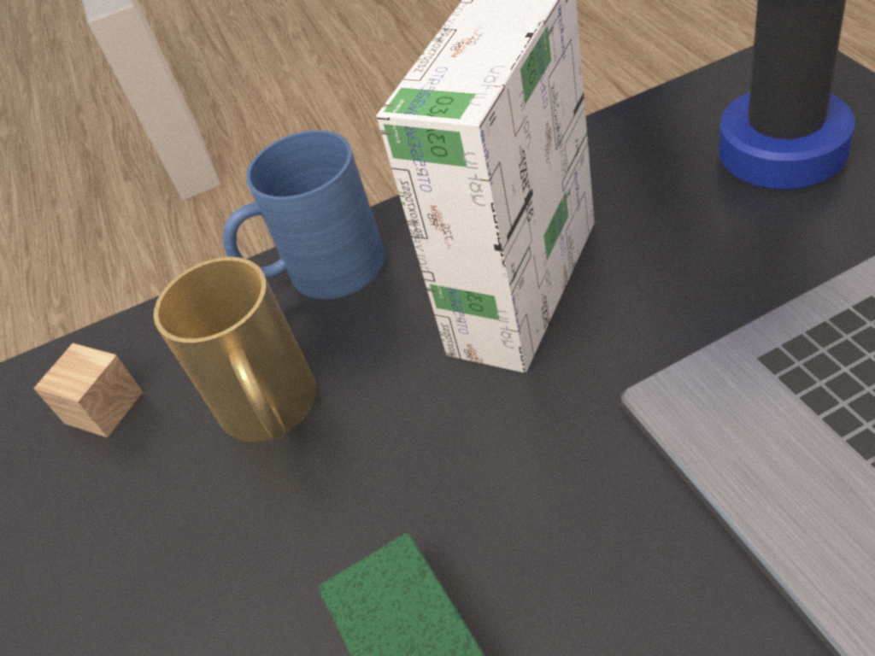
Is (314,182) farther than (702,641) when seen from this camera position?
Yes

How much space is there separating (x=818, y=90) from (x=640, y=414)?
0.283 meters

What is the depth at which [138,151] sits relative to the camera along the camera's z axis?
2.353 metres

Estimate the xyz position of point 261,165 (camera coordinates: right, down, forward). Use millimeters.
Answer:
(-135, -125, 657)

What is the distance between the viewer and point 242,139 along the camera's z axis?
7.516ft

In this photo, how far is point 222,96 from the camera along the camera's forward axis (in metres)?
2.461

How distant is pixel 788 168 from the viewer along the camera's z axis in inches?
25.49

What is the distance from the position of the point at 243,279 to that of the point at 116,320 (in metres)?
0.195

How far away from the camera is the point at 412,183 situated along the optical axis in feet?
1.636

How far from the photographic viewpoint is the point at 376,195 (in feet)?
6.621

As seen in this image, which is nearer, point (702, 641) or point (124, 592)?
point (702, 641)

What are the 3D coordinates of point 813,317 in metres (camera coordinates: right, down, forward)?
(0.247, -0.007, 0.565)

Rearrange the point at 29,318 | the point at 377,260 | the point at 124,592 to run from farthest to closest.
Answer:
the point at 29,318 → the point at 377,260 → the point at 124,592

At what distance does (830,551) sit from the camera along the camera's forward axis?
0.460 meters

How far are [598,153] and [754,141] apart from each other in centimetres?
13.3

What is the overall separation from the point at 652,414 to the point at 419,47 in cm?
207.9

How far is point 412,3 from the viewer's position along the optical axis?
2.609 metres
